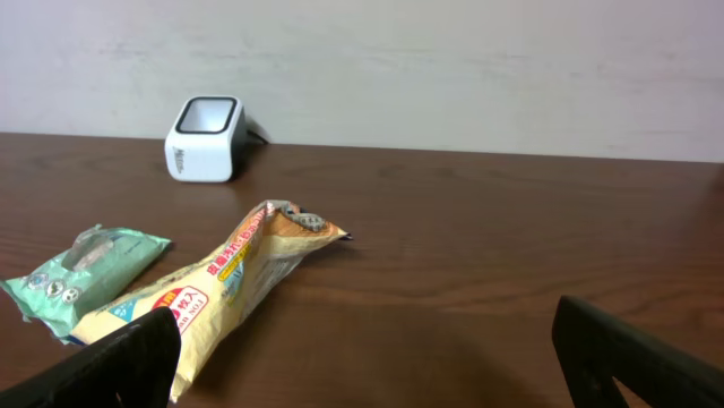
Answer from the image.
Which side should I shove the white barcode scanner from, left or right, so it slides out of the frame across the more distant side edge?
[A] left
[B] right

A

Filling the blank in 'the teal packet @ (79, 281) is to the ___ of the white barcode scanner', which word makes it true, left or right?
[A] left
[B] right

A

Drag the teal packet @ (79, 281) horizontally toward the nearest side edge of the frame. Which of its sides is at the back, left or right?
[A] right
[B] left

A

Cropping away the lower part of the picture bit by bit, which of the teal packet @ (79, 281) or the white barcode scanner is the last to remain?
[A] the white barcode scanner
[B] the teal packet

A

